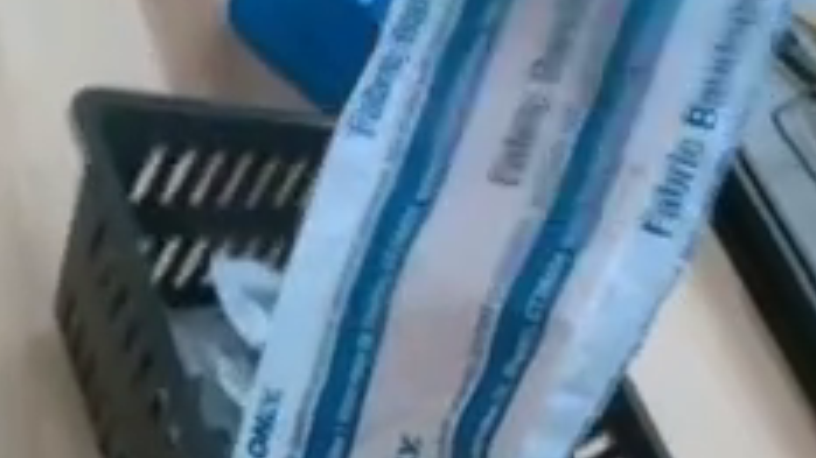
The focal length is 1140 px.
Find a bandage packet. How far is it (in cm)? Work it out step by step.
Pixel: (562, 89)
Endpoints: (296, 247), (626, 365)
Size in the image = √((626 − 296)² + (365 − 247)²) = 350 px
True size ≈ 4.0 cm
Depth = focal length × true size / size in the image = 1140 × 4.0 / 350 = 13.0 cm
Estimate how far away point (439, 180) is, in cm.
12.5
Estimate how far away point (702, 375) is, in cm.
36.8
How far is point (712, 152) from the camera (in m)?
0.115
